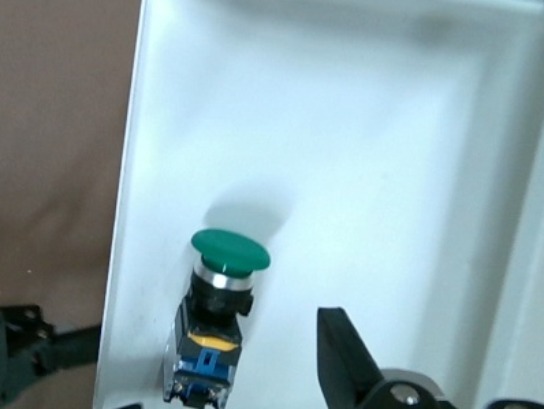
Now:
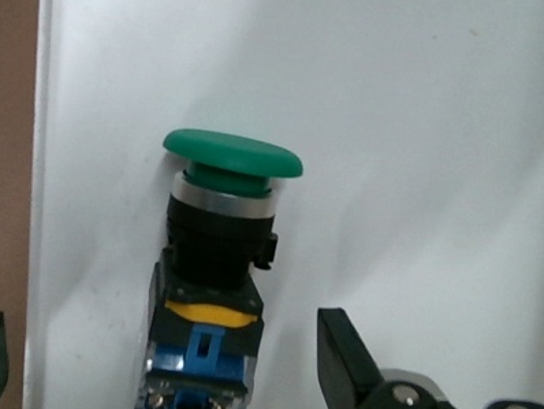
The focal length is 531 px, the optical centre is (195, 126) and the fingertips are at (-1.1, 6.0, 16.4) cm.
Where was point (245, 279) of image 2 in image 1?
[233, 322]
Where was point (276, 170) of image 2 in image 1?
[257, 261]
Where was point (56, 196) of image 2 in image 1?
[123, 262]
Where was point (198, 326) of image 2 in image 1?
[205, 348]
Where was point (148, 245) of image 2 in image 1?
[175, 292]
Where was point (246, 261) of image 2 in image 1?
[234, 312]
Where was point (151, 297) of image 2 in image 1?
[177, 326]
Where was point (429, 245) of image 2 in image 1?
[347, 303]
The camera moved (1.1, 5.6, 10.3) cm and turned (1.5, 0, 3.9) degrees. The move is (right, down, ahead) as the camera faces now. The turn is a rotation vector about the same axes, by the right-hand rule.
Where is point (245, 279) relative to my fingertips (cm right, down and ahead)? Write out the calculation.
Same point in image 1: (233, 322)
Lens distortion: small
Without the rotation = (233, 322) rotated by (-1.5, 0, -3.9) degrees = (247, 335)
Parallax in y = 335 - 279 = 56 px
Pixels from centre = 335 - 126 = 209 px
Depth = (focal length × move down - pixels from centre × move ahead) / parallax = (531 × 5.6 - 209 × 10.3) / 56 = (2973.6 - 2152.7) / 56 = 820.9 / 56 = 14.7 cm
Right of the camera = (x - centre x) × depth / focal length = (245 - 195) × 14.7 / 531 = 1.4 cm
Down from the camera = (y - centre y) × depth / focal length = (279 - 126) × 14.7 / 531 = 4.2 cm
From the fingertips = (right, down, depth) - fingertips = (1.4, 4.2, 14.7) - (-1.1, 6.0, 16.4) = (2.5, -1.8, -1.7) cm
Would closing now pinch that exact spot? no
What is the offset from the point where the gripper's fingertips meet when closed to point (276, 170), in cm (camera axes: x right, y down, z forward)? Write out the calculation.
Same point in image 1: (257, 261)
Lens distortion: small
Without the rotation = (257, 261) rotated by (-1.5, 0, -3.9) degrees = (267, 271)
Parallax in y = 271 - 170 = 101 px
Pixels from centre = 271 - 126 = 145 px
Depth = (focal length × move down - pixels from centre × move ahead) / parallax = (531 × 5.6 - 145 × 10.3) / 101 = (2973.6 - 1493.5) / 101 = 1480.1 / 101 = 14.7 cm
Right of the camera = (x - centre x) × depth / focal length = (276 - 195) × 14.7 / 531 = 2.2 cm
Down from the camera = (y - centre y) × depth / focal length = (170 - 126) × 14.7 / 531 = 1.2 cm
From the fingertips = (right, down, depth) - fingertips = (2.2, 1.2, 14.7) - (-1.1, 6.0, 16.4) = (3.3, -4.8, -1.7) cm
Would closing now pinch that exact spot? no
